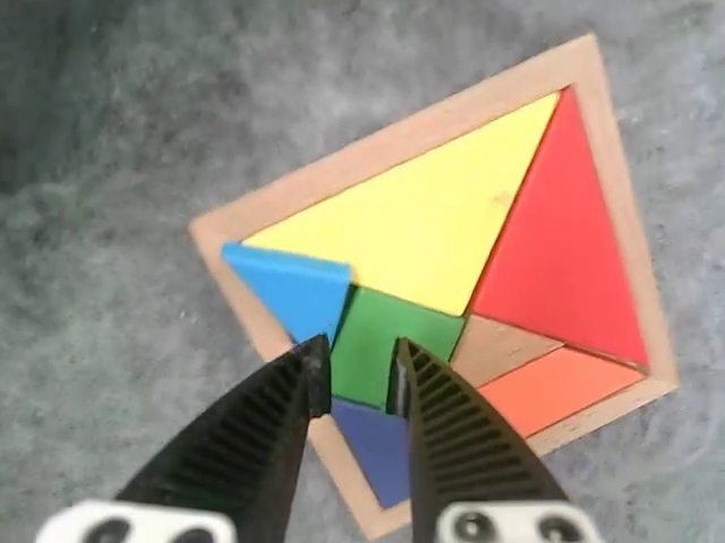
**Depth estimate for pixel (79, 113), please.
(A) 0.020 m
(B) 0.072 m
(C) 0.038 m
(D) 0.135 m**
(D)

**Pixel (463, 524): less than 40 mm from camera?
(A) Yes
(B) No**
(B)

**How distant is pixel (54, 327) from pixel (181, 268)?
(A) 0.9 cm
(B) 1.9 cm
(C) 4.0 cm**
(C)

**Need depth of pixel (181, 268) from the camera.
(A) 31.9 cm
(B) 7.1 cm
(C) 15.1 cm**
(C)

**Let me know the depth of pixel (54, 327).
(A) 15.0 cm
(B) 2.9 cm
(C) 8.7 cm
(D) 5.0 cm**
(A)

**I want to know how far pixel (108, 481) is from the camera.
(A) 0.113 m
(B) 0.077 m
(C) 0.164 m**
(C)

